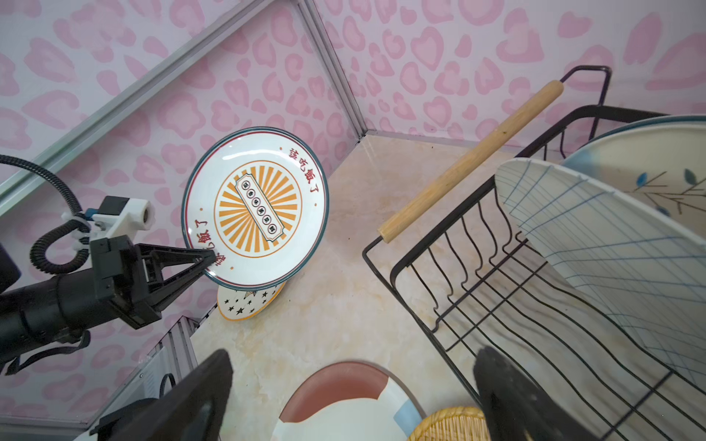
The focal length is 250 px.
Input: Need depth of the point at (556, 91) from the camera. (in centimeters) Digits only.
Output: 26.3
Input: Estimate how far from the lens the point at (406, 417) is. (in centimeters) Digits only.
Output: 31.8
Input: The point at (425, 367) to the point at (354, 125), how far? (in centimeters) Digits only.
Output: 67.2
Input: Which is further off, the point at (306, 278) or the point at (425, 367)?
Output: point at (306, 278)
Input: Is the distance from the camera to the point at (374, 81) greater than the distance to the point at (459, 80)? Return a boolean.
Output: true
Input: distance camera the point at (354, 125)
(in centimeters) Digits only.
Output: 80.3
